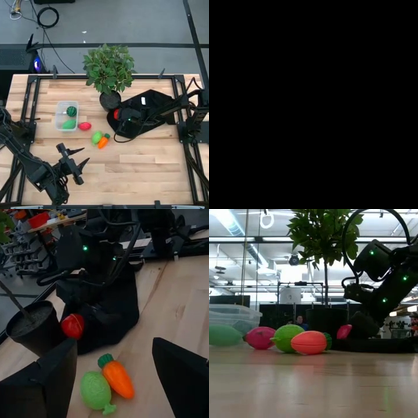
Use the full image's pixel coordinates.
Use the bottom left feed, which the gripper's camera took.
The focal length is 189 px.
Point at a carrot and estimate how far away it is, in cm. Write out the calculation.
Pixel: (115, 378)
Opposite edges: (103, 355), (131, 398)
Span in the image = √((131 − 103)² + (398 − 355)²) = 51 px
Actual span ≈ 9.1 cm
Depth = focal length × actual span ÷ span in the image = 189 × 9.1 ÷ 51 = 33.7 cm
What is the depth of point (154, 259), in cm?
63.6
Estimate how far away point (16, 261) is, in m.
3.877
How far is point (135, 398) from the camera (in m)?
0.308
